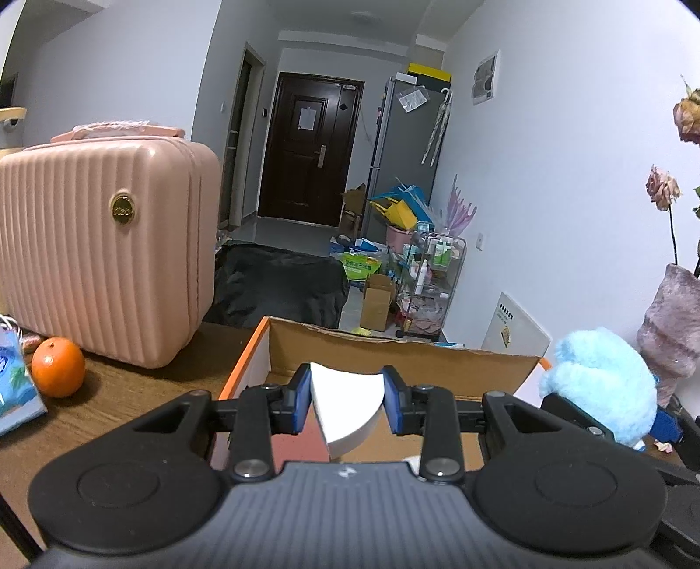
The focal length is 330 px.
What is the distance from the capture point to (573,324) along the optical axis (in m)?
0.848

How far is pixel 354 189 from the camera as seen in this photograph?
434.2 centimetres

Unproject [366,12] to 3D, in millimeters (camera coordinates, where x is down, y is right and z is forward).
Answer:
(-3014, 202, 2561)

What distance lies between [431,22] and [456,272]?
2.527 meters

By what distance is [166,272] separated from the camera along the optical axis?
10.23 inches

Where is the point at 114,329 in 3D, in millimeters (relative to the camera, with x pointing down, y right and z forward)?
(38, -236, 268)

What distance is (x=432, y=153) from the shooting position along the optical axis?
2.593 metres

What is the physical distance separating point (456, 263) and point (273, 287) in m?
1.178

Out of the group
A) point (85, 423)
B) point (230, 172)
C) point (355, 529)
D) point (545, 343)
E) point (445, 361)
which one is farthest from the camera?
point (230, 172)

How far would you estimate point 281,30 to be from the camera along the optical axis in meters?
3.238

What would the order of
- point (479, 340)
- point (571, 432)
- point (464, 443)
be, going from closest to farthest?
point (571, 432)
point (464, 443)
point (479, 340)

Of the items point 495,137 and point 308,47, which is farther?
point 308,47

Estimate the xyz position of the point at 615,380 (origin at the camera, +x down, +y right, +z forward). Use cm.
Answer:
(4.7, 14.2, 12.6)

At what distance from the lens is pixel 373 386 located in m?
0.129

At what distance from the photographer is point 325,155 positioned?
4211mm

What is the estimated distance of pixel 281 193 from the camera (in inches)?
173.79

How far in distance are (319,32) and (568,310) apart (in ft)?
14.194

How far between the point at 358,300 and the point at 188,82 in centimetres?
213.1

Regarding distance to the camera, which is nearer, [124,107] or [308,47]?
[124,107]

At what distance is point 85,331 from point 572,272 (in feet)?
3.920

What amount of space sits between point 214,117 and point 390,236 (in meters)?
1.858

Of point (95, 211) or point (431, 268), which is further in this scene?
point (431, 268)

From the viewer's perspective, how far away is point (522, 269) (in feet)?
3.976
